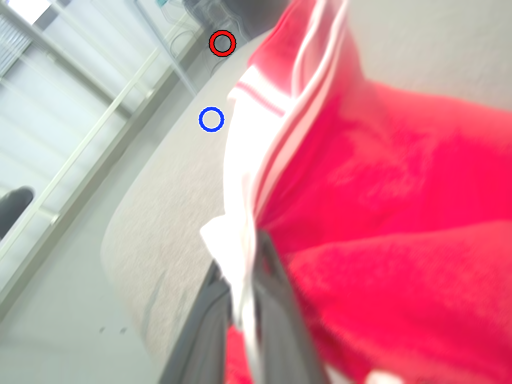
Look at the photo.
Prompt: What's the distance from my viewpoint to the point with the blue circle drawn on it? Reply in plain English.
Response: Relative to the camera, the point with the blue circle drawn on it sits at a depth of 41.1 centimetres.

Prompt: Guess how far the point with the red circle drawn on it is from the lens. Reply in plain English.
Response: Looking through the camera, the point with the red circle drawn on it is about 132.2 centimetres away.

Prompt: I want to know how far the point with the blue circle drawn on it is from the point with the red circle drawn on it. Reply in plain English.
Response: The estimated distance from the point with the red circle drawn on it to the point with the blue circle drawn on it is 107.5 centimetres.

